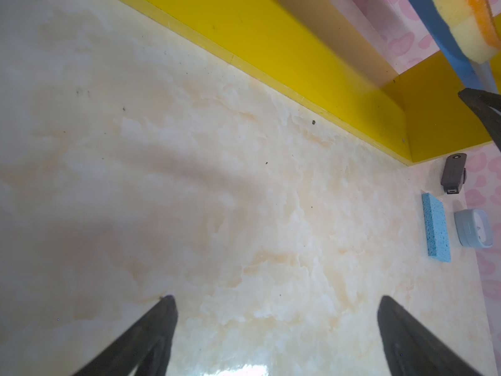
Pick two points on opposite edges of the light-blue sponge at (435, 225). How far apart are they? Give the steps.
Physical span ≈ 12.4 cm
Edges: (432, 195), (440, 260)
Span in pixels = √((440 − 432)² + (260 − 195)²) = 65 px
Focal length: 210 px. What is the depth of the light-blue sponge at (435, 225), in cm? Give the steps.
Distance = focal length × physical span ÷ span in pixels = 210 × 12.4 ÷ 65 = 40.1 cm
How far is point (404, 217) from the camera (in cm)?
37.7
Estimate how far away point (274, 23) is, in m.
0.25
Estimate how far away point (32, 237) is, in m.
0.11
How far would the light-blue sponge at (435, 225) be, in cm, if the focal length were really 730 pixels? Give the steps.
Distance = focal length × physical span ÷ span in pixels = 730 × 12.4 ÷ 65 = 139.3 cm
